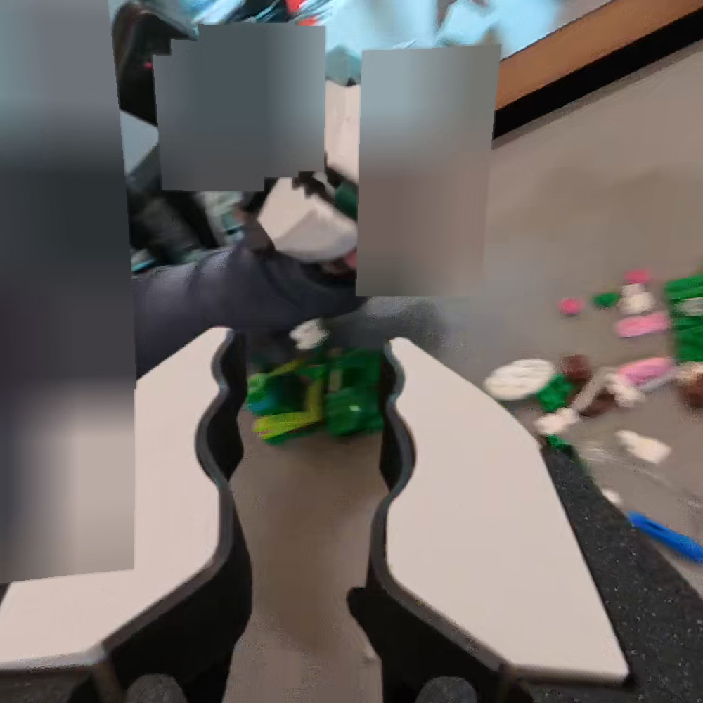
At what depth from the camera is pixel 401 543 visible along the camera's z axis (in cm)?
7.5

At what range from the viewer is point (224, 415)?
0.101m

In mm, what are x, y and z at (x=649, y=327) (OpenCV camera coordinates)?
(123, -9, 252)

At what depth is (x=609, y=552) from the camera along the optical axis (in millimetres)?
76

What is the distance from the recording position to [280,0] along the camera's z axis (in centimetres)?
413.5

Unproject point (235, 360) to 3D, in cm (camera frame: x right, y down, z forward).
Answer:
(-2.6, 0.2, 12.0)

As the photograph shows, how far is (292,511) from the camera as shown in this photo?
282 millimetres

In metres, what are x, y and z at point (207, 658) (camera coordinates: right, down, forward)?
(-0.020, 0.041, 0.072)

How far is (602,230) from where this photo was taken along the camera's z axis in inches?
12.53

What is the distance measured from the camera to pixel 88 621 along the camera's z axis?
2.42 inches

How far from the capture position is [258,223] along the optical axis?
254 mm

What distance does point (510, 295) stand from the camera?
1.048 feet
